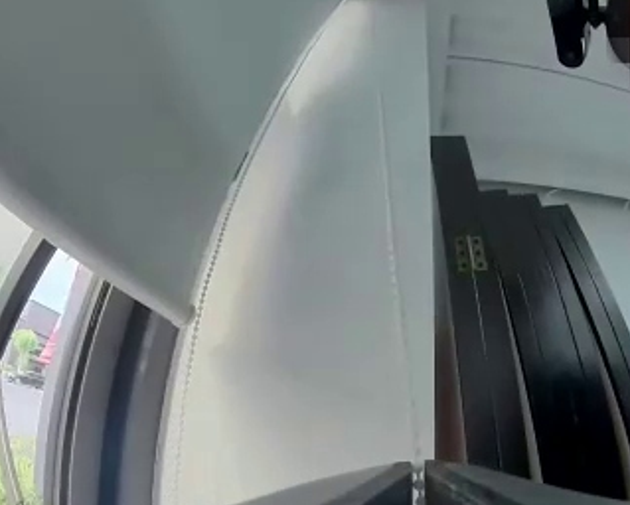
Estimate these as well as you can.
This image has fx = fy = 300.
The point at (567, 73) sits 1.041 m from the camera.
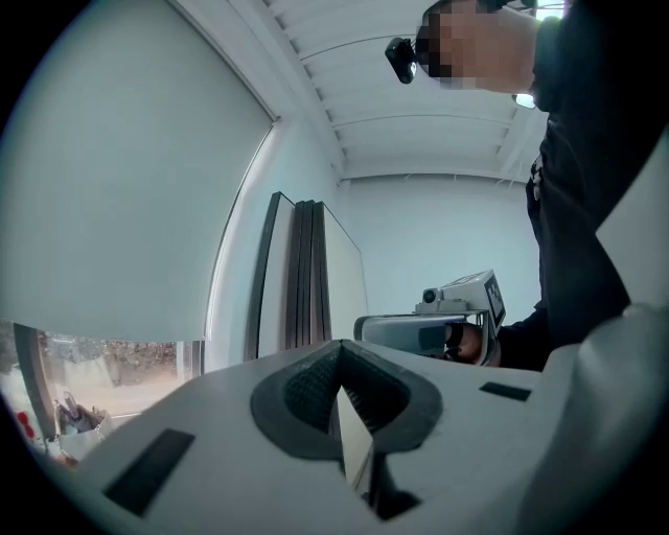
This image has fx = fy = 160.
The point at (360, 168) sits 1.705 m from the camera.
